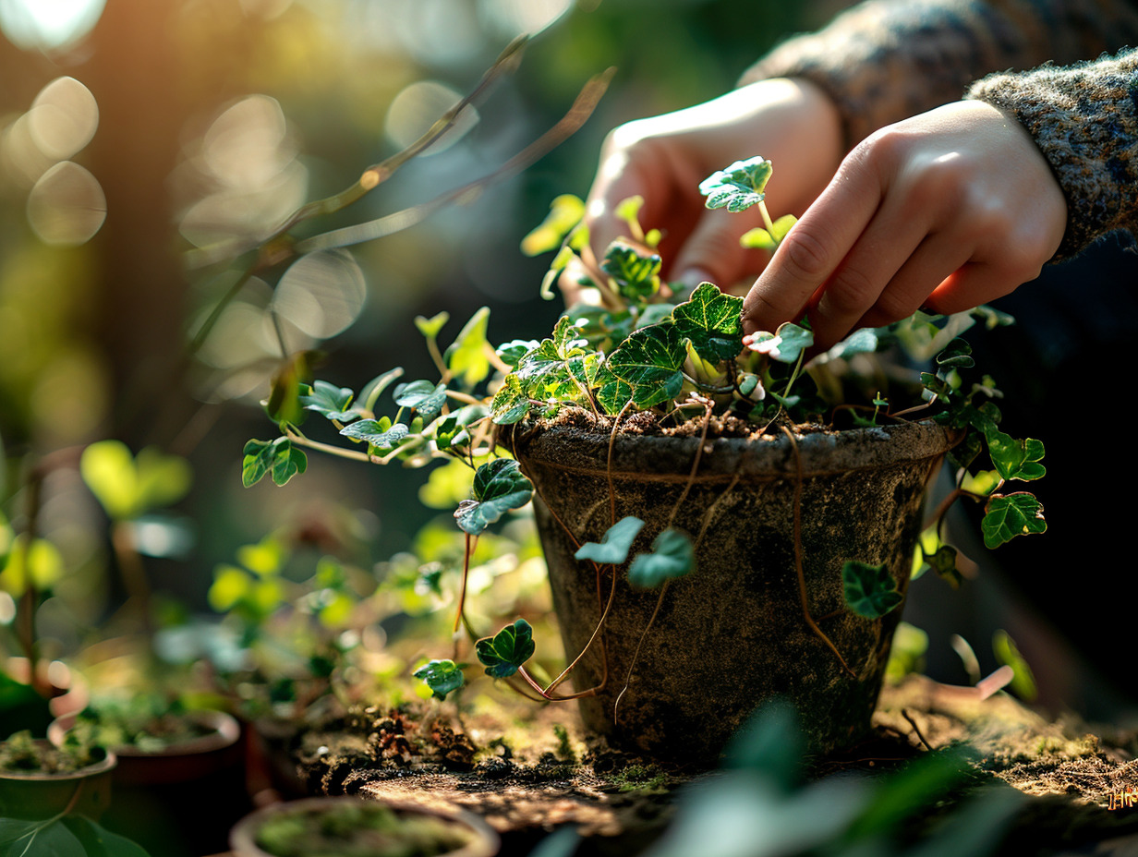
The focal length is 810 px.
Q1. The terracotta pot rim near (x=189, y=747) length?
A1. 9.6 cm.

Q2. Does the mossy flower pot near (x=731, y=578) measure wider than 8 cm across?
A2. Yes.

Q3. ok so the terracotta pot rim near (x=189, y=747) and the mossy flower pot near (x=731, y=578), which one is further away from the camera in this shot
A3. The terracotta pot rim.

